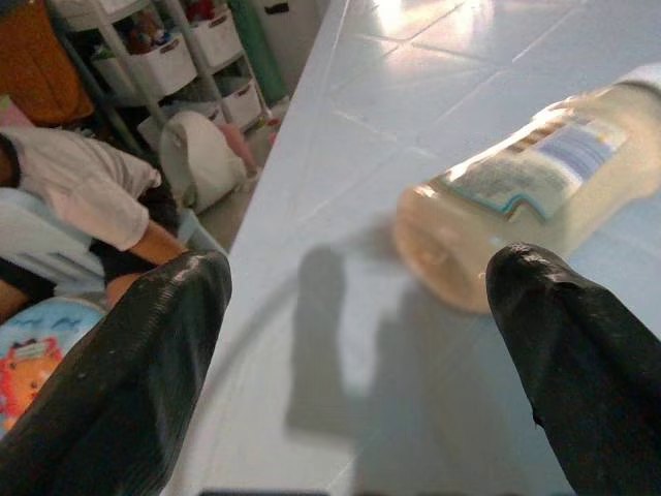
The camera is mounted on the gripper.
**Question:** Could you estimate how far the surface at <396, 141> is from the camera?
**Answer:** 28.2 cm

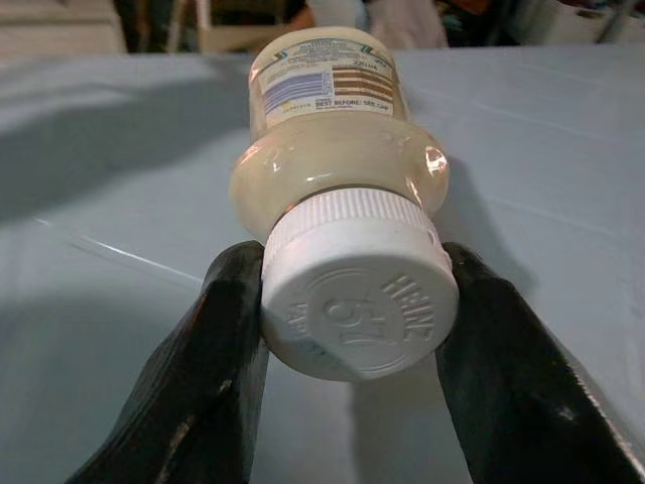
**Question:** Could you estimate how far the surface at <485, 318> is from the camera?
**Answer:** 6.8 cm

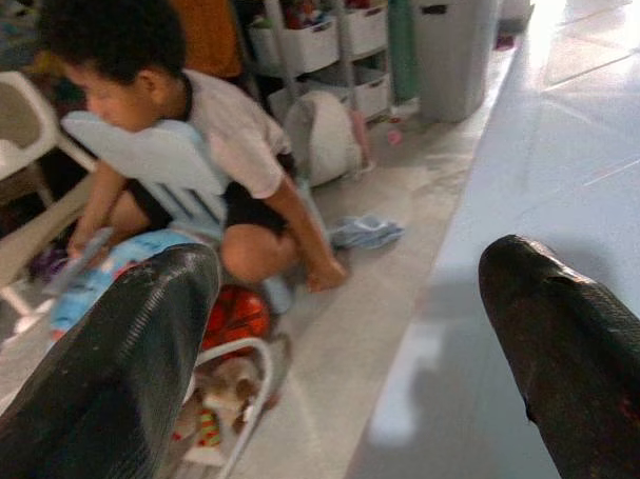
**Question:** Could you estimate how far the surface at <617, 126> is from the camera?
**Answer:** 29.0 cm

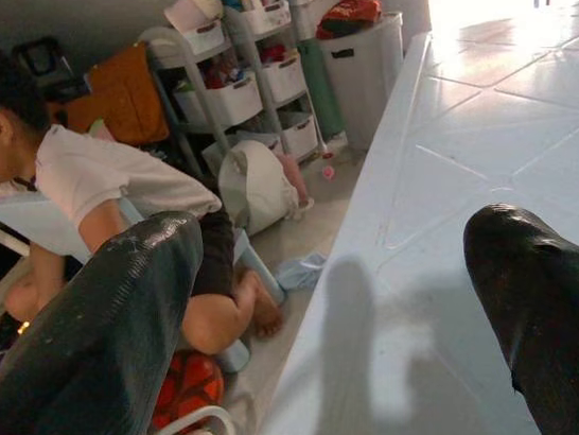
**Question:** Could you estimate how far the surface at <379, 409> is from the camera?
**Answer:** 15.8 cm

